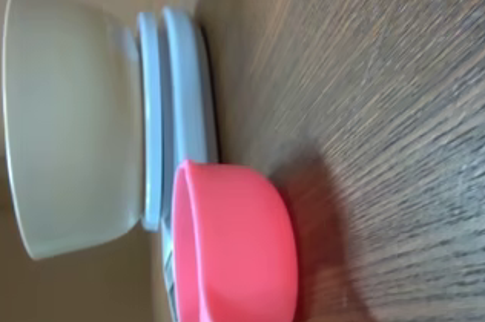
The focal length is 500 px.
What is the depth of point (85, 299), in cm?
100.6
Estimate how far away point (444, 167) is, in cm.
8.8
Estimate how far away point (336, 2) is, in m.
0.126
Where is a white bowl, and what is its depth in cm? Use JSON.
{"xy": [72, 85], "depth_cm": 25.1}
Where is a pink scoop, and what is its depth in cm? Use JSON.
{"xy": [235, 269], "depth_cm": 14.1}
